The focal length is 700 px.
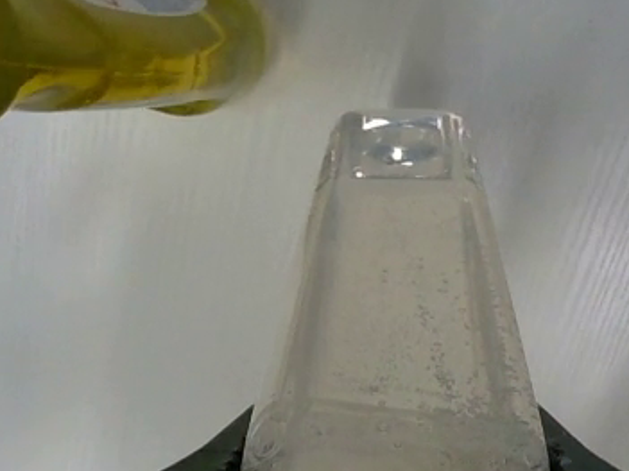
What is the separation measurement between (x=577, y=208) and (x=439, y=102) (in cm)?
7.3

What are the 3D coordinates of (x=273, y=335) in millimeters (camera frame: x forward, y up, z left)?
(339, -48, 19)

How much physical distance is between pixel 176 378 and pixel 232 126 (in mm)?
129

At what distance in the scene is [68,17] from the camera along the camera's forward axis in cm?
18.3

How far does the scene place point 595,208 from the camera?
0.942 ft

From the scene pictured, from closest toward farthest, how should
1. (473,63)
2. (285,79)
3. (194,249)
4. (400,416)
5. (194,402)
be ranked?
1. (400,416)
2. (473,63)
3. (285,79)
4. (194,249)
5. (194,402)

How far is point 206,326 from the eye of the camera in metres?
0.34

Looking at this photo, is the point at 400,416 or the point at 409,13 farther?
the point at 409,13

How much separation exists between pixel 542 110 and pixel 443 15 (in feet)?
0.18

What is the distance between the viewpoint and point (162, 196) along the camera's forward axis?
0.33m

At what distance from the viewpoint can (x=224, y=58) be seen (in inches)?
9.93

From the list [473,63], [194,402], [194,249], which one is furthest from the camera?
[194,402]

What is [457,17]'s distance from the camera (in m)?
0.28

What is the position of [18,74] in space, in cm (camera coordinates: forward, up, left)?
(17.0, 3.5, 6.5)

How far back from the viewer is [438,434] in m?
0.09

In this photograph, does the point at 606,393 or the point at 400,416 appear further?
the point at 606,393

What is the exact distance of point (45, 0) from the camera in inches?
7.07

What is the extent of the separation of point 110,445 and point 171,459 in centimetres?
3.3

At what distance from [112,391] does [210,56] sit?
0.655ft

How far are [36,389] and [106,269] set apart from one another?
0.272 ft

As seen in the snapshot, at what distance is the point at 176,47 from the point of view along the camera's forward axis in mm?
218

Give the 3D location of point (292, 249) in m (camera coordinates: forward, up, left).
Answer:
(0.324, -0.007, 0.009)

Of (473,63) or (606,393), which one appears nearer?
(473,63)
